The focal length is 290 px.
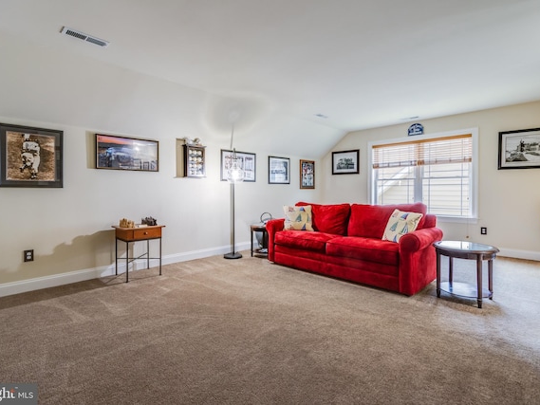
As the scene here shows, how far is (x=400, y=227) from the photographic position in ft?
11.8

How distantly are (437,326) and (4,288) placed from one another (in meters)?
4.40

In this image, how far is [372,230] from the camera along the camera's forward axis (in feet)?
13.3

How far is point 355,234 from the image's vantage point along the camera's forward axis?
4184 millimetres

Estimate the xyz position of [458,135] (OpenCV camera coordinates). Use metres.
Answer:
(3.51, -1.25, 5.34)

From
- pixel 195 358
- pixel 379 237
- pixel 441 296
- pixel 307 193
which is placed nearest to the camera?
pixel 195 358

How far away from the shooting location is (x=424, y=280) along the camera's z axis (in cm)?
338

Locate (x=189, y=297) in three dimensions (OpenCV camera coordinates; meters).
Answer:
(-0.87, 1.03, 3.17)

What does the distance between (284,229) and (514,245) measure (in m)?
3.88

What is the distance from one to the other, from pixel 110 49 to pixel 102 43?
0.14m

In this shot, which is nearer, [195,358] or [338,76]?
[195,358]

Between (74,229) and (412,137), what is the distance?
6.06m

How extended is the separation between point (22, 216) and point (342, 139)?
6.08 metres

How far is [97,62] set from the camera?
126 inches

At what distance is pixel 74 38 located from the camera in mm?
2716

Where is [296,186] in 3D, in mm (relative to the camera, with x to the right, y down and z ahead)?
(631, -379, 6841)

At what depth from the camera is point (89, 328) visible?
247 cm

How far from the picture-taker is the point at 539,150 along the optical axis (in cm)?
457

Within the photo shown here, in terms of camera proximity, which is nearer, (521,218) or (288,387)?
(288,387)

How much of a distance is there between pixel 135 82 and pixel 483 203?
583 cm

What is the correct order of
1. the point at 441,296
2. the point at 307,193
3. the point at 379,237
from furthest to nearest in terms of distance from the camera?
the point at 307,193
the point at 379,237
the point at 441,296

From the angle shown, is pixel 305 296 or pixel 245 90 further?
pixel 245 90

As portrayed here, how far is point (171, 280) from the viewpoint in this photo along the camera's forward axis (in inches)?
149
